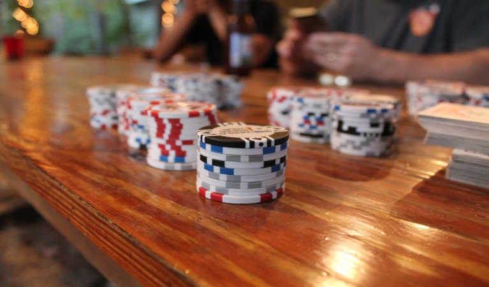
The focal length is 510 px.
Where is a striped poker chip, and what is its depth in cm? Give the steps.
Location: (243, 135)
Edge pixels: (197, 134), (288, 136)
Size in the image = √((288 - 197)² + (136 - 134)²) = 91 px
Real size ≈ 4.1 cm
Distance = focal length · real size / size in the image = 510 · 4.1 / 91 = 23.0 cm
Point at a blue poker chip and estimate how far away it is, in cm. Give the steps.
Location: (243, 150)
Edge pixels: (199, 146), (286, 148)
Size in the image = √((286 - 199)² + (148 - 146)²) = 87 px
Real size ≈ 3.8 cm
Distance = focal length · real size / size in the image = 510 · 3.8 / 87 = 22.3 cm
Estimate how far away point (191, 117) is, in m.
0.259
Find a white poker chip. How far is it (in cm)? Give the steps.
Location: (243, 156)
Edge pixels: (199, 152), (285, 155)
Size in the image = √((285 - 199)² + (155 - 152)²) = 86 px
Real size ≈ 3.8 cm
Distance = focal length · real size / size in the image = 510 · 3.8 / 86 = 22.5 cm
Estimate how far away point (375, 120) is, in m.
0.285
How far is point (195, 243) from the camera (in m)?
0.199
